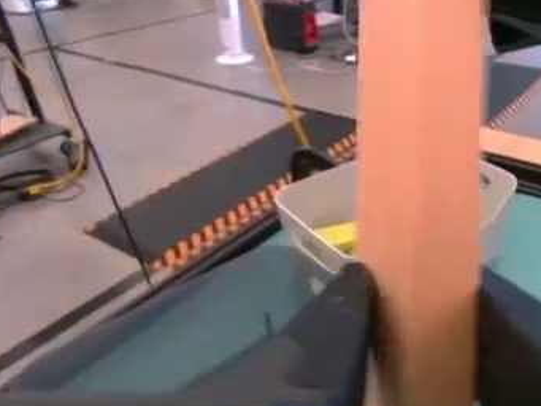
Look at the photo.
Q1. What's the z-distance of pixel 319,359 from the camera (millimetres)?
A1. about 67 millimetres

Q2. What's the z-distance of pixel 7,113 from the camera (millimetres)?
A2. about 3043 millimetres

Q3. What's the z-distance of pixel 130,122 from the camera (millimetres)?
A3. about 3139 millimetres

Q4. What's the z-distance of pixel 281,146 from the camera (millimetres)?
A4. about 2660 millimetres

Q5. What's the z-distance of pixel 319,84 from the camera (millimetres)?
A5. about 3384 millimetres

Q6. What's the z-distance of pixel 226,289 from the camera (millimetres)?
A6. about 394 millimetres

